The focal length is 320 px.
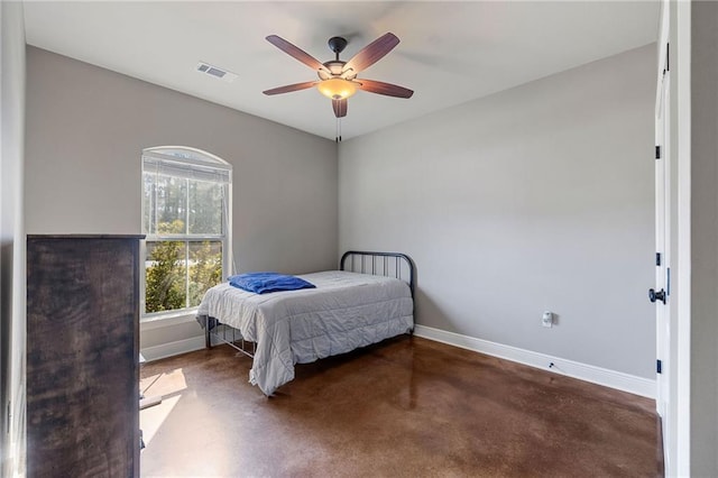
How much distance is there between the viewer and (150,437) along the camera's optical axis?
77.5 inches

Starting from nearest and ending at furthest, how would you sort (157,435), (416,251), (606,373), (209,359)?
(157,435)
(606,373)
(209,359)
(416,251)

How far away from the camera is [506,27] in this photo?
7.39ft

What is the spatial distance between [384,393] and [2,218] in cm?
238

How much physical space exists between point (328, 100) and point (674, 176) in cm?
299

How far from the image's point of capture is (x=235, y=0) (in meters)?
2.00

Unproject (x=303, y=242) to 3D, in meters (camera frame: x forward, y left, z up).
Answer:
(4.48, 0.77, -0.05)

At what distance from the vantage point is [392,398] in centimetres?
244

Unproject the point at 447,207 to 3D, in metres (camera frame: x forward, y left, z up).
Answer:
(3.68, -1.00, 0.36)

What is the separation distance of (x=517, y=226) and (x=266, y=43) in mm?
2711

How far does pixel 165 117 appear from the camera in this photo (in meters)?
3.21

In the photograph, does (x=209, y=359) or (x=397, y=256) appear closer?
(x=209, y=359)

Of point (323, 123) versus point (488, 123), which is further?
point (323, 123)

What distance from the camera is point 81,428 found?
105 cm

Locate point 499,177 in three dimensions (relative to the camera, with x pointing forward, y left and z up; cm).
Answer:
(328, -142, 62)

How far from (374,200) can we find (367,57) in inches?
97.9

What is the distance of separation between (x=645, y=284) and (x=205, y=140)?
4.22 m

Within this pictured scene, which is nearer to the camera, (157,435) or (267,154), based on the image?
(157,435)

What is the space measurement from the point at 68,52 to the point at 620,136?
4.44m

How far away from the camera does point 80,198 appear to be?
8.96 ft

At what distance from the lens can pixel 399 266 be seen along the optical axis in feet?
13.6

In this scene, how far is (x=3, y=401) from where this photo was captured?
120 cm

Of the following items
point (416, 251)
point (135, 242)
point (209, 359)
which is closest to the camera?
point (135, 242)
